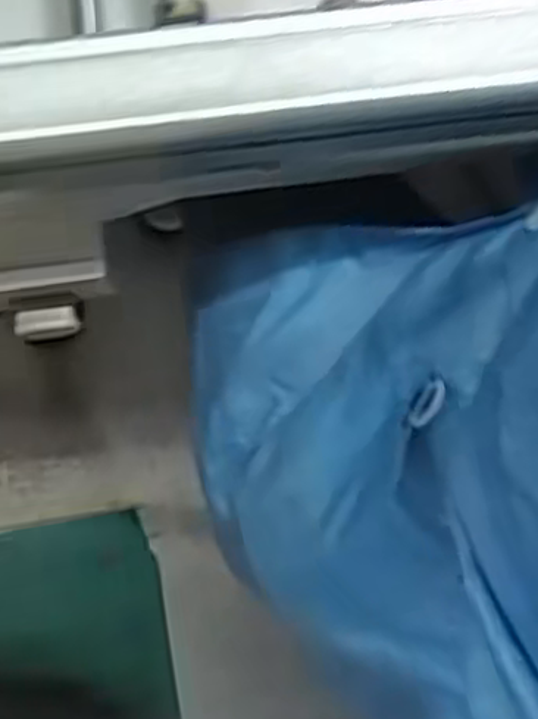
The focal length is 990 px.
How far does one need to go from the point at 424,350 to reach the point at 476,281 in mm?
44

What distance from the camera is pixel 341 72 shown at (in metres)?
0.397

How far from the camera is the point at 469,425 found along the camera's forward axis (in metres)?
0.445

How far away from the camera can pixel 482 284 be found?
484 mm

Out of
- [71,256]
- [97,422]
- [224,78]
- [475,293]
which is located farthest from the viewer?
[97,422]

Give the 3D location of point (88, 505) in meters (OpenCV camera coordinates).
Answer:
(-0.197, 0.155, 1.093)

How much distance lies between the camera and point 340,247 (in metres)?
0.563

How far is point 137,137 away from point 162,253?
56.0 cm

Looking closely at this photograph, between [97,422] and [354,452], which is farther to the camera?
[97,422]

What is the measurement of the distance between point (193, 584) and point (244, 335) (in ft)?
1.940

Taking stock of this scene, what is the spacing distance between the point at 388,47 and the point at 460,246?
0.152 m

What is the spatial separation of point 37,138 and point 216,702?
83.6cm

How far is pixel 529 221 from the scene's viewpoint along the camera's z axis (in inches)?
19.68

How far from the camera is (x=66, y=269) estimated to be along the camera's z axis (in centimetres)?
52.6

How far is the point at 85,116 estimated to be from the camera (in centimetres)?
38.2

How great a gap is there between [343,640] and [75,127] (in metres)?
0.324

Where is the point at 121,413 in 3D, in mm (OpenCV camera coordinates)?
(-161, 57, 1079)

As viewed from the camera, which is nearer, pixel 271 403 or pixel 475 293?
pixel 475 293

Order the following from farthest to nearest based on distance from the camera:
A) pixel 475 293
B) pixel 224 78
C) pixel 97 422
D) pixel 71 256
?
pixel 97 422, pixel 71 256, pixel 475 293, pixel 224 78

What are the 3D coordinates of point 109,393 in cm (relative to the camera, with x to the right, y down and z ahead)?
(-17.2, 3.5, 106.9)

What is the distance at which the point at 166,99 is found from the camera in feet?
1.261

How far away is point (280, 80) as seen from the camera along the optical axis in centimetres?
39.3

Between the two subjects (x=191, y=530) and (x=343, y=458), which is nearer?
(x=343, y=458)
